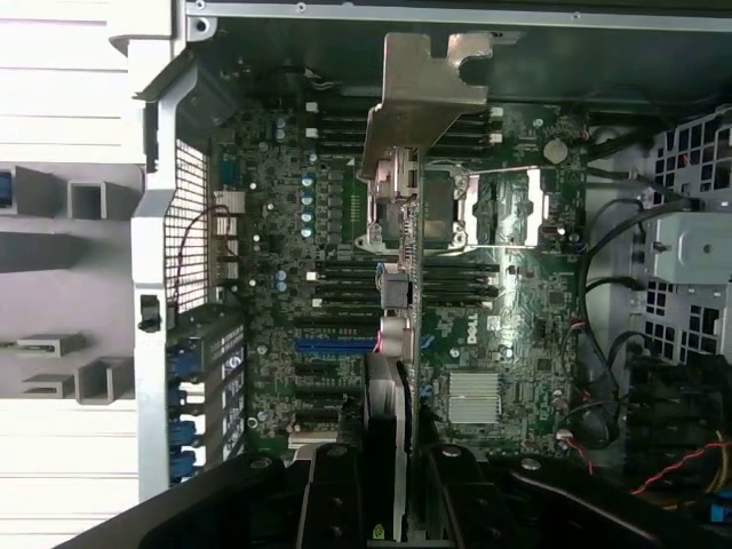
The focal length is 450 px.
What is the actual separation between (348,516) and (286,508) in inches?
0.91

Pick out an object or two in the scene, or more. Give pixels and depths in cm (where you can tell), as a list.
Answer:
- graphics card (389, 343)
- motherboard (275, 287): 37.8 cm

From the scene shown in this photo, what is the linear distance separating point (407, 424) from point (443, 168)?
0.929ft

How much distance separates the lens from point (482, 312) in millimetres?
383

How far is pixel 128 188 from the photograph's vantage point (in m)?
0.38

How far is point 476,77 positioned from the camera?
0.32 metres

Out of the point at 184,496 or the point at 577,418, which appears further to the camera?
the point at 577,418

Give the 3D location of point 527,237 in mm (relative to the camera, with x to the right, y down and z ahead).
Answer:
(121, -31, 333)

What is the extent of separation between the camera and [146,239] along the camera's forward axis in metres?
0.23

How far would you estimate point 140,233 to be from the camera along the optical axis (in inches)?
8.90

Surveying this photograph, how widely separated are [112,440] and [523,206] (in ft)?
1.37

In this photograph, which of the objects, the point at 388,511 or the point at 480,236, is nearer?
the point at 388,511

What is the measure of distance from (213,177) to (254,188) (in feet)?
0.11

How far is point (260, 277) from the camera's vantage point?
1.243ft

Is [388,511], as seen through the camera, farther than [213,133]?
No

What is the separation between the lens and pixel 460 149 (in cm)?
36.9

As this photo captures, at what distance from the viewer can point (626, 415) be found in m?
0.35

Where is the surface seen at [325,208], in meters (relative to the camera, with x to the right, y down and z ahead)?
(-0.033, -0.059, 0.375)
